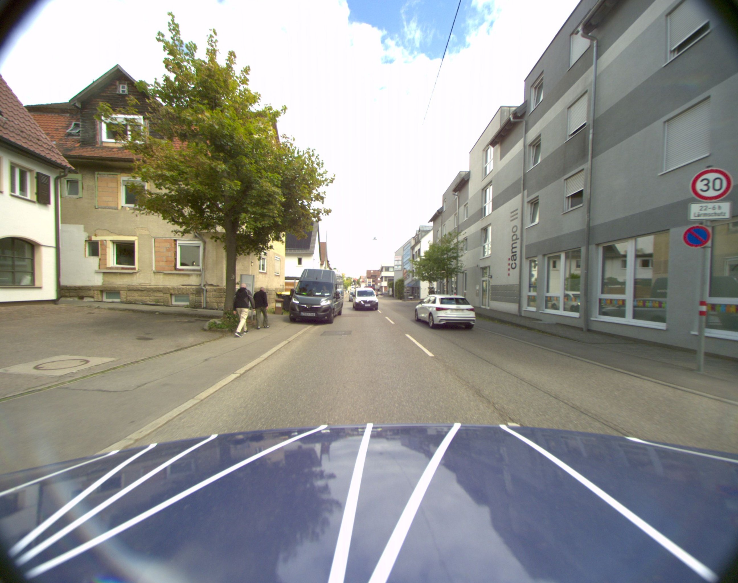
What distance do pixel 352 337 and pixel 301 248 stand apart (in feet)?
112

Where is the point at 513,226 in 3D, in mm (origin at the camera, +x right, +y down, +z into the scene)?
(7989, -3769, 14440)

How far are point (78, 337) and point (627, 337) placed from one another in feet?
51.7

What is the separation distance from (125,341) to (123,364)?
7.59 ft

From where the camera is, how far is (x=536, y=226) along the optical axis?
12.3 metres

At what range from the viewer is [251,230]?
7250 mm

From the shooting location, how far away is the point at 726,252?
6139 mm

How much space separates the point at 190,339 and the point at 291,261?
34.2 meters

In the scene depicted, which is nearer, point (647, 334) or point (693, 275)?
point (693, 275)

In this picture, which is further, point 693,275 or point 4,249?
point 4,249

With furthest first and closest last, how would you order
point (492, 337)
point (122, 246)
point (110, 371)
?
point (122, 246), point (492, 337), point (110, 371)

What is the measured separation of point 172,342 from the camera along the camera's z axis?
7434mm

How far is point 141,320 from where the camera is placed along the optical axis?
33.2 ft

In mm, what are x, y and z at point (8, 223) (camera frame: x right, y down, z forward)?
(-12592, -2481, 9006)

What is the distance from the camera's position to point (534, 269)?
43.5ft

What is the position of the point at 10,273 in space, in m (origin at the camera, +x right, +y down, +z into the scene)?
(-14.10, -0.83, 10.14)

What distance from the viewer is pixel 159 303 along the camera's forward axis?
1386 centimetres

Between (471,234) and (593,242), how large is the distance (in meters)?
12.4

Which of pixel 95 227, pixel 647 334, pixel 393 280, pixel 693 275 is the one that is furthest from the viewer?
pixel 393 280

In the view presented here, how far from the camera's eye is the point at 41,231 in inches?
396

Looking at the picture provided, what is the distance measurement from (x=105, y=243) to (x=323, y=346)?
563 inches

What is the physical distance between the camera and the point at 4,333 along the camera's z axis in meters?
6.83

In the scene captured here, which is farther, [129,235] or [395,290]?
[395,290]
